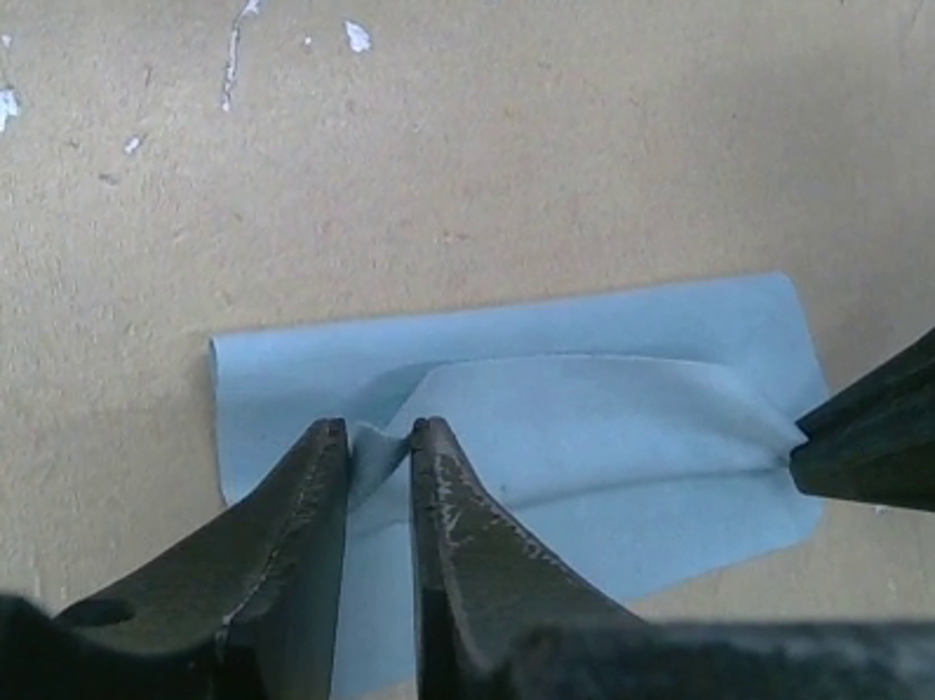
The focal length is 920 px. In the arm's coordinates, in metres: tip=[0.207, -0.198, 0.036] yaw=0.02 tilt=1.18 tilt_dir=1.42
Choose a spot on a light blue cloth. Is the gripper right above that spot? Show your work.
Light blue cloth: at (623, 419)
Going straight down, the gripper lands at: (335, 456)
Error right in the image ≈ 0.059 m
Error up in the image ≈ 0.010 m
Image right, in the arm's axes = (cos(yaw), sin(yaw)) = (cos(0.02), sin(0.02)) = (1.000, 0.020)
Image up, in the arm's axes = (-sin(yaw), cos(yaw)) = (-0.020, 1.000)
Move = error right × image right + error up × image up = 0.059 × (1.000, 0.020) + 0.010 × (-0.020, 1.000) = (0.059, 0.011) m
Goal = tip + move = (0.207, -0.198) + (0.059, 0.011) = (0.266, -0.187) m
Length of the move = √(0.059² + 0.011²) = 0.060 m
Lined up (within 0.02 m)? 0.060 ≥ 0.02, so no
